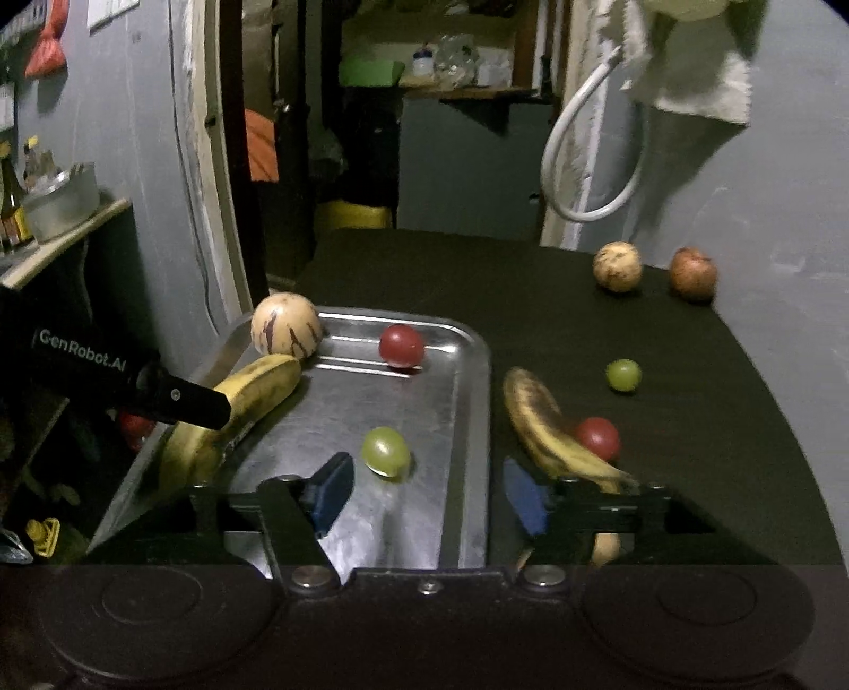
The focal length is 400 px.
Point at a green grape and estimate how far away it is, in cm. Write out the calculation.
Position in the image: (385, 451)
Edges: (373, 472), (402, 437)
Size in the image = sqrt((402 - 373)^2 + (472 - 437)^2) = 45 px
True size: about 2.5 cm
Distance from the camera = focal length * true size / size in the image = 400 * 2.5 / 45 = 22.2 cm
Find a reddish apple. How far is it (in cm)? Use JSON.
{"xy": [692, 275], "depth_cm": 37.0}
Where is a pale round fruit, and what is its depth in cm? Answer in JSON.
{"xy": [616, 267], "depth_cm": 35.9}
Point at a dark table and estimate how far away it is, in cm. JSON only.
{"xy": [690, 425], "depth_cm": 25.3}
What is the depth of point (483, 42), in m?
1.389
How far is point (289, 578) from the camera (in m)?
0.054
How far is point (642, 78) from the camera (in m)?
0.346
